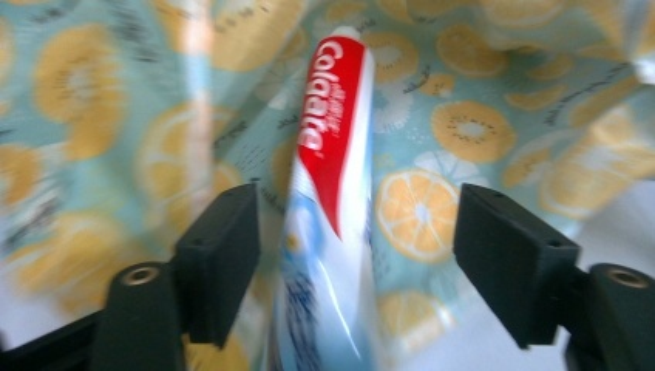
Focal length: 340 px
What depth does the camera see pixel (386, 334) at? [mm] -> 141
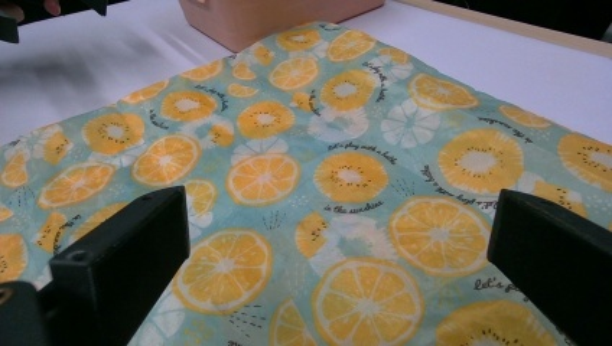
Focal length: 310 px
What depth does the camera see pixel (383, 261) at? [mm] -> 164
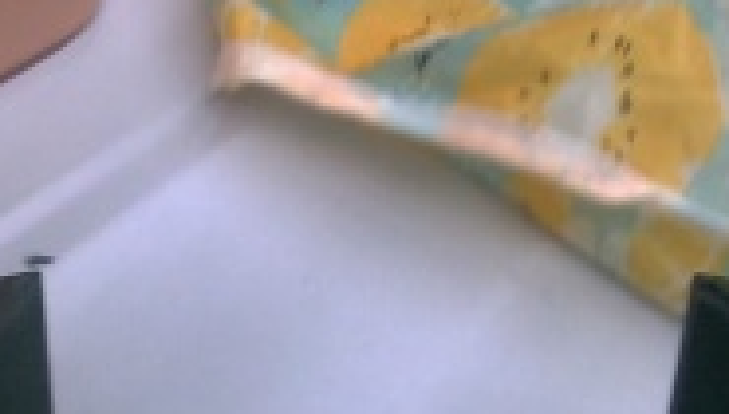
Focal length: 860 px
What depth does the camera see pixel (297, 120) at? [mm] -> 193
